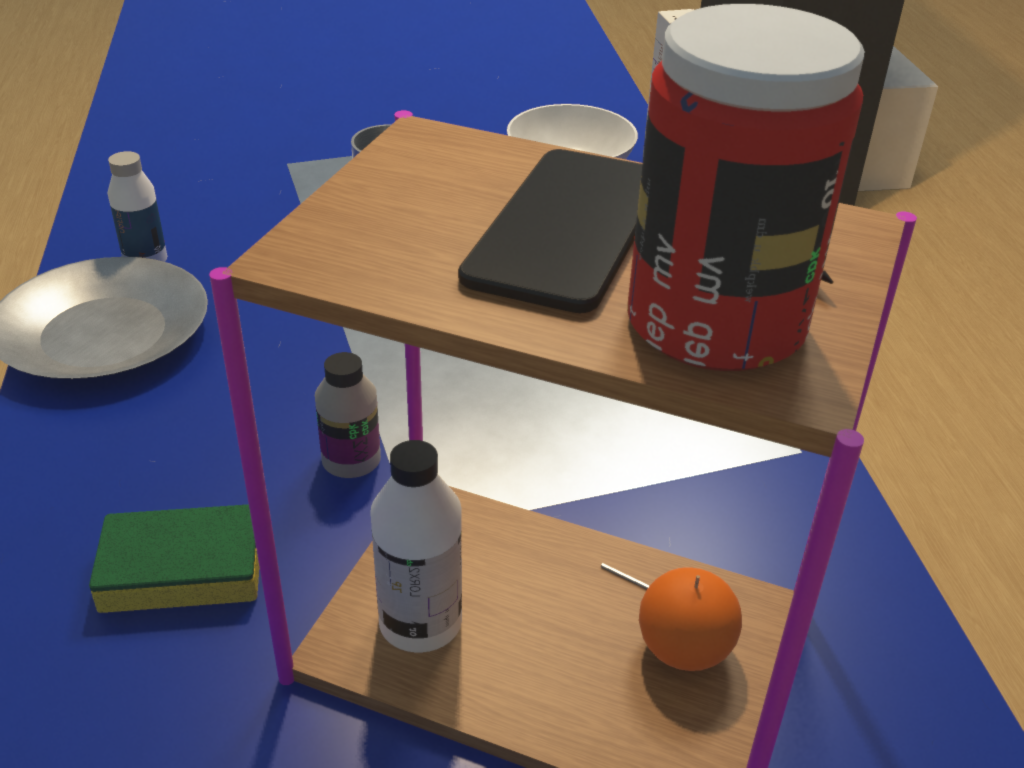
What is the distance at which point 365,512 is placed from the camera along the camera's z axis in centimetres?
89.3

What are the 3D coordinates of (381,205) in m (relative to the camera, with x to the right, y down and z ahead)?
(-0.073, -0.099, 0.619)

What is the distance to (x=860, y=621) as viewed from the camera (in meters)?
0.817

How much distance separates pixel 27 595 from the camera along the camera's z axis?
2.682 ft

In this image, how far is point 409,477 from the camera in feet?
2.251

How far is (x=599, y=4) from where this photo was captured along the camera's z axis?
4.090 m

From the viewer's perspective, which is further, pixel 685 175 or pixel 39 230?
pixel 39 230

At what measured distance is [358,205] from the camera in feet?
2.028

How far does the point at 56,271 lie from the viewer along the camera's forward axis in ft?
3.656

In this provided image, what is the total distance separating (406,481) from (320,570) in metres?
0.192

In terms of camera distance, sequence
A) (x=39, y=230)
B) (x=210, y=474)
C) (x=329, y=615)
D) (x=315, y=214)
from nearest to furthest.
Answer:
(x=315, y=214)
(x=329, y=615)
(x=210, y=474)
(x=39, y=230)

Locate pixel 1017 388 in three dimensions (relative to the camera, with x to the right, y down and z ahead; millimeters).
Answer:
(1065, 9, 2340)

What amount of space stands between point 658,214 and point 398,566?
337 mm

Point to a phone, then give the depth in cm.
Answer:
[559, 233], 58.3 cm

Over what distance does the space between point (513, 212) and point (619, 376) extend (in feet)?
0.461

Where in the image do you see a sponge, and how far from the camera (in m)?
(175, 559), 0.809 m

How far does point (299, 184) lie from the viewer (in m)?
1.317

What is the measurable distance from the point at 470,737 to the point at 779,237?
16.30 inches

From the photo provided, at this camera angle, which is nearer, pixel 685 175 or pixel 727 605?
pixel 685 175
